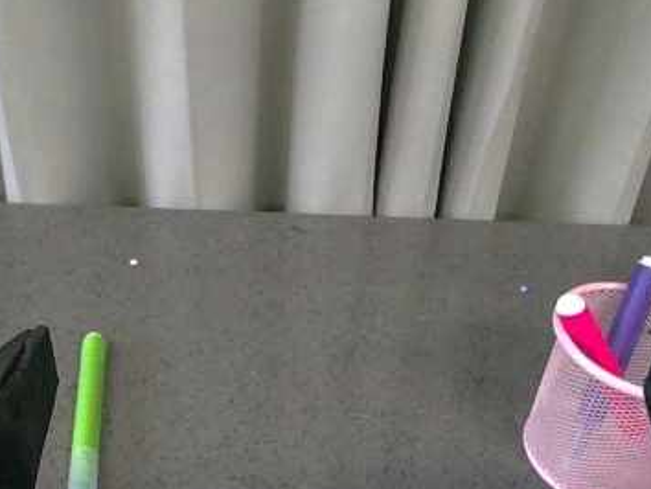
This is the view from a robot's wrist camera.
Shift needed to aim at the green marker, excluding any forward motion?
left by 5.0 in; down by 10.0 in
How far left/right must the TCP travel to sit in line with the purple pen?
right by 7.2 in
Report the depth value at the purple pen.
14.8 in
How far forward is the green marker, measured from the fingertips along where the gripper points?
10.8 in
